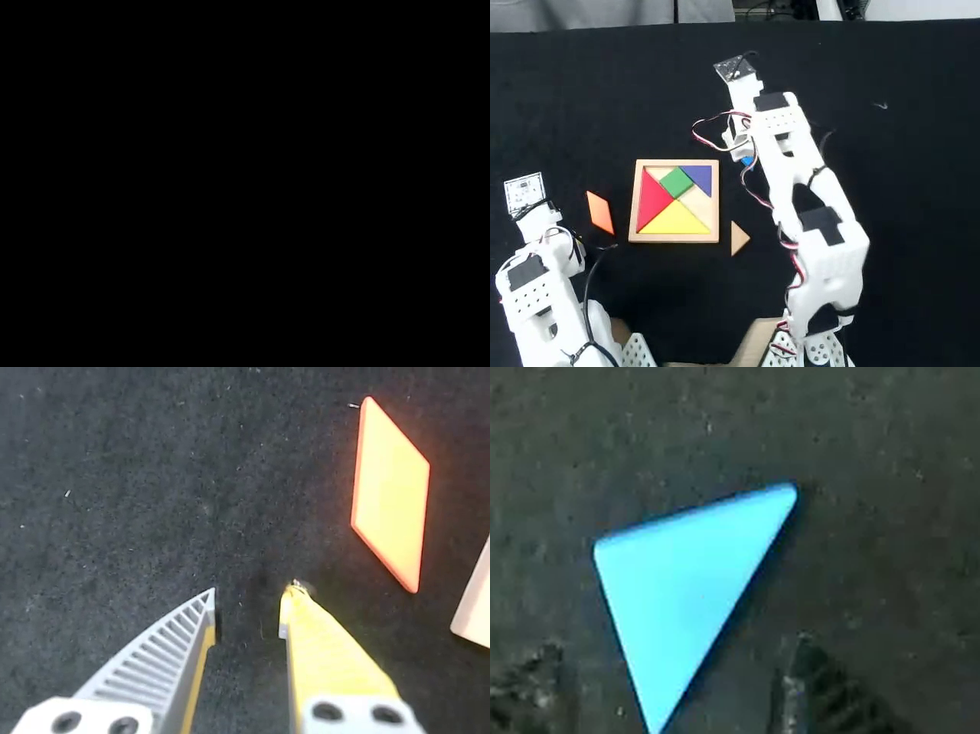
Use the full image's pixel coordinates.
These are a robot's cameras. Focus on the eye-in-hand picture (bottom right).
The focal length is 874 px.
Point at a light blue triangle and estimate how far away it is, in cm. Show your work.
Location: (691, 590)
Edge pixels: (602, 540), (730, 615)
Size in pixels = √((730 − 602)² + (615 − 540)²) = 148 px
True size ≈ 2.5 cm
Depth = focal length × true size / size in pixels = 874 × 2.5 / 148 = 14.8 cm
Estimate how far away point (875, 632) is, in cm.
15.4
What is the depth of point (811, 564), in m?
0.151
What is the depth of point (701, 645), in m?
0.151
